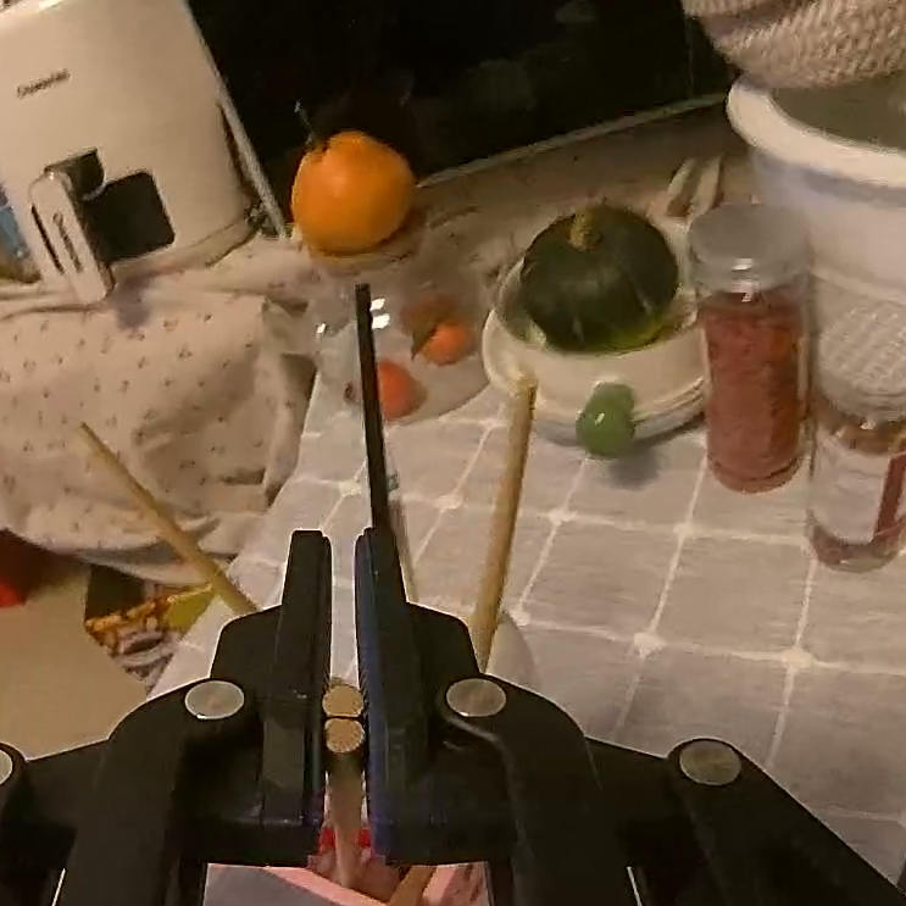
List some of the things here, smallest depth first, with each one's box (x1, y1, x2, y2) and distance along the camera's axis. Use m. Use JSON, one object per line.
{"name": "glass jar", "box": [689, 204, 808, 493], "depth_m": 0.297}
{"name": "green pumpkin", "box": [518, 204, 679, 354], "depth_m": 0.412}
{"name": "orange pumpkin", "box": [290, 130, 416, 257], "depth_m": 0.445}
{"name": "glass jar", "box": [311, 229, 488, 423], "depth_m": 0.515}

